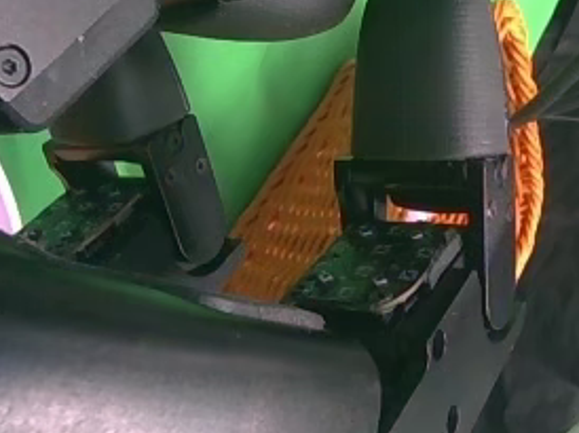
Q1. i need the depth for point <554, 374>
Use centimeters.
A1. roughly 92.8 centimeters

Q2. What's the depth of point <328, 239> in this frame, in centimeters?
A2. roughly 33.8 centimeters

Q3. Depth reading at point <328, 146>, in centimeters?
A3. roughly 38.9 centimeters

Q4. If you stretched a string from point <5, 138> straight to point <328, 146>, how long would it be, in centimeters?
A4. roughly 16.4 centimeters

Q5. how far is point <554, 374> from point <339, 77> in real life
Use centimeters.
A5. roughly 62.9 centimeters

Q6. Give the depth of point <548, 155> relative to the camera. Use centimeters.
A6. roughly 107.5 centimeters

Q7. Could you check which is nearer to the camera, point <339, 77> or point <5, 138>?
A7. point <5, 138>

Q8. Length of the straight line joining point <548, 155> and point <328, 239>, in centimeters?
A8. roughly 81.3 centimeters

